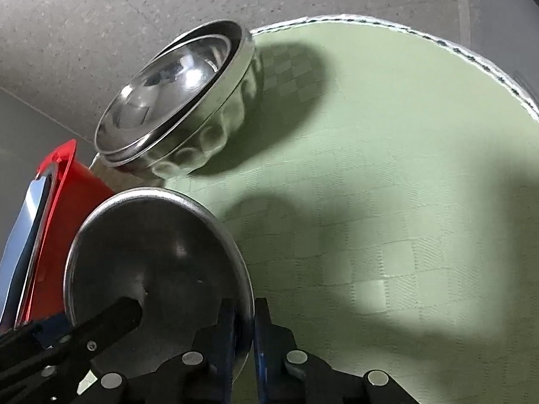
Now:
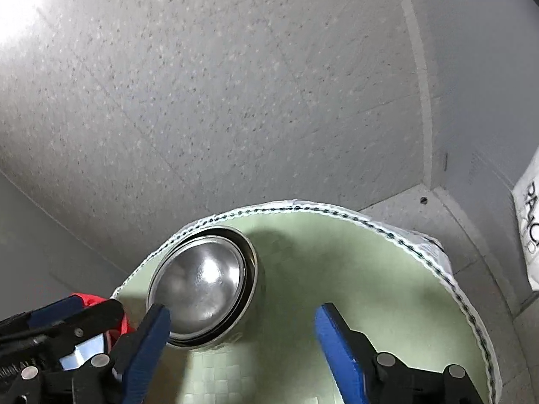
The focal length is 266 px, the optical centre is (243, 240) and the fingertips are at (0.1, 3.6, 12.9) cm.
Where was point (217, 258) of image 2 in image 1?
[202, 57]
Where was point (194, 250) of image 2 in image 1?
[175, 54]
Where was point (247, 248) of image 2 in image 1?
[237, 35]
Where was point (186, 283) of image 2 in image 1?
[157, 96]
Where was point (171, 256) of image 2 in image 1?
[144, 70]
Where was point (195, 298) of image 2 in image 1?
[166, 111]
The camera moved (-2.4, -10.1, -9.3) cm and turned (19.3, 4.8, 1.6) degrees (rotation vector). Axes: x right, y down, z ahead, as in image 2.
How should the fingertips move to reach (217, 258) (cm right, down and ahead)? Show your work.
In image 1: (202, 57)
Lens distortion: too large to triangulate
Depth ≈ 30.2 cm
Right of the camera = (x - centre x) × depth / focal length = (217 - 243) × 30.2 / 266 = -3.0 cm
Down from the camera = (y - centre y) × depth / focal length = (258 - 240) × 30.2 / 266 = 2.0 cm
Offset = (right, down, depth) - fingertips = (-3.0, 2.0, 30.2) - (0.1, 3.6, 12.9) = (-3.1, -1.6, 17.3) cm
Between the fingers? no
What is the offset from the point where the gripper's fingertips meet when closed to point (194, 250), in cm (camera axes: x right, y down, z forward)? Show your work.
In image 1: (175, 54)
Lens distortion: too large to triangulate
Depth ≈ 31.8 cm
Right of the camera = (x - centre x) × depth / focal length = (194 - 243) × 31.8 / 266 = -5.9 cm
Down from the camera = (y - centre y) × depth / focal length = (250 - 240) × 31.8 / 266 = 1.2 cm
Offset = (right, down, depth) - fingertips = (-5.9, 1.2, 31.8) - (0.1, 3.6, 12.9) = (-6.0, -2.4, 18.9) cm
Between the fingers? no
